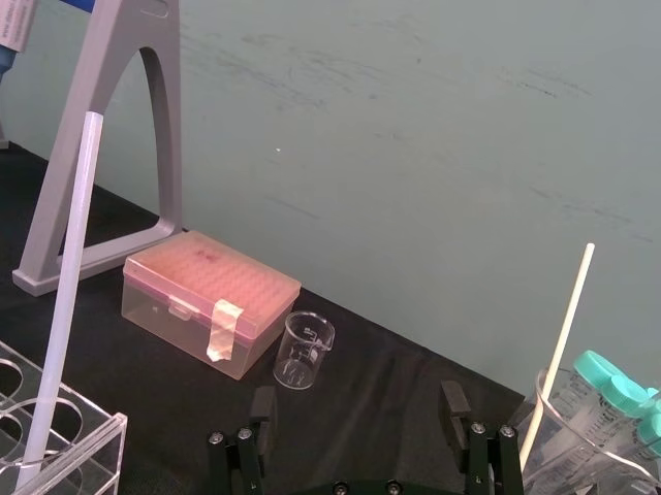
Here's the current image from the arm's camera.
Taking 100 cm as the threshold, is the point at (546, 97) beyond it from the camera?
no

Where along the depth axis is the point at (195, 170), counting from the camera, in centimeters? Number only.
76.2

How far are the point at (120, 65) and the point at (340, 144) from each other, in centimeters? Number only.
41.0

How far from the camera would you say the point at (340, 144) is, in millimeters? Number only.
663

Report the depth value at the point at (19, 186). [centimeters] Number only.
43.7

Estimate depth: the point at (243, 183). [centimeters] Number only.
73.9

